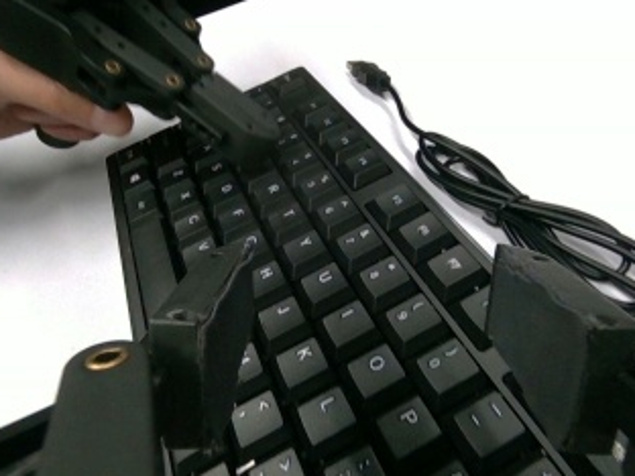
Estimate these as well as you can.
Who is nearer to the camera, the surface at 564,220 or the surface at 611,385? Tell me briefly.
The surface at 611,385 sits closer.
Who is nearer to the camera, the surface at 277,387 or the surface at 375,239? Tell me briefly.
The surface at 277,387 sits closer.
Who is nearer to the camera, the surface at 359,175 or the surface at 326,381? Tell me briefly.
The surface at 326,381 sits closer.
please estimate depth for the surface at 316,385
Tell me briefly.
I'd say 136 mm.
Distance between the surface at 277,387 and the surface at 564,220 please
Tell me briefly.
My estimate is 121 mm.
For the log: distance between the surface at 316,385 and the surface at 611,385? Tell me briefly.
It comes to 87 mm.
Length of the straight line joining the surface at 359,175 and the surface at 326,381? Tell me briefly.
Best guess: 89 mm.
